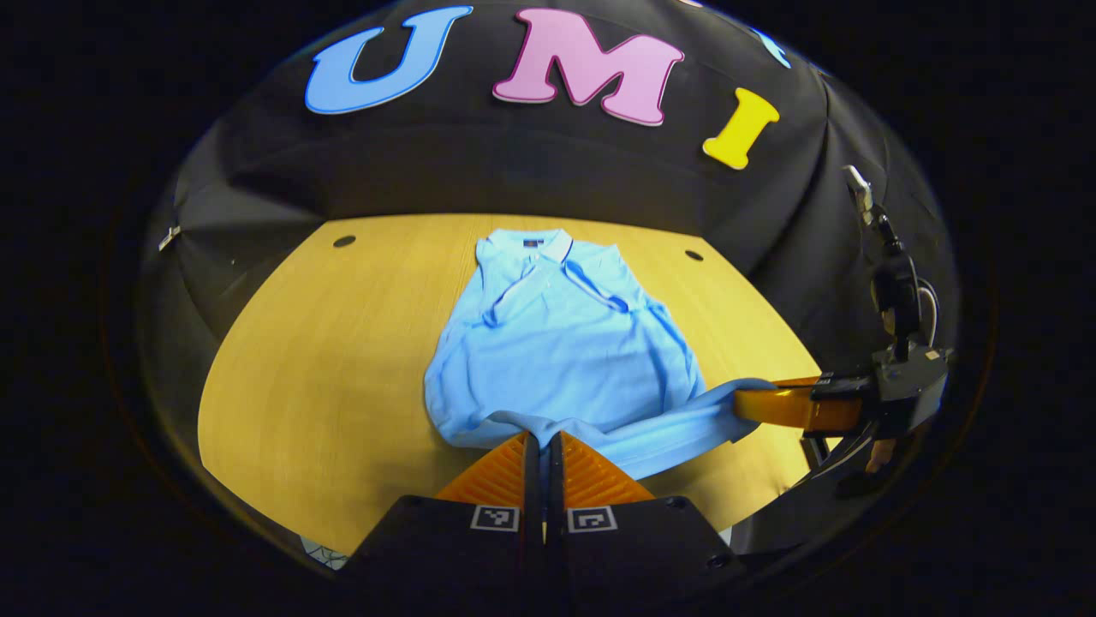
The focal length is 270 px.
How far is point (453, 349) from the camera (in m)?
0.299
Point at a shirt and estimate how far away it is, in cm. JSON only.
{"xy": [565, 356], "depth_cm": 31.7}
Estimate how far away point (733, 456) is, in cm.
22.3
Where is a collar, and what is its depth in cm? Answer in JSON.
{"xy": [508, 238], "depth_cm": 50.8}
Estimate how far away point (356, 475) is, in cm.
16.6
